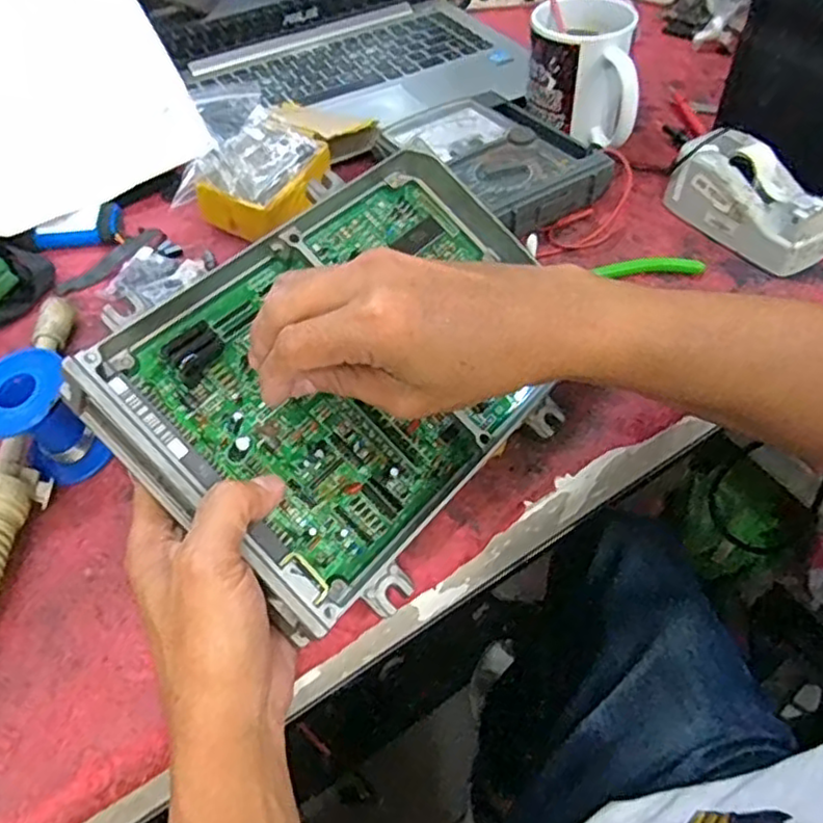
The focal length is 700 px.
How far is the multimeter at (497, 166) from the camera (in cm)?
55.9
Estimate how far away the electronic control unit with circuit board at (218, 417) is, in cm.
36.3
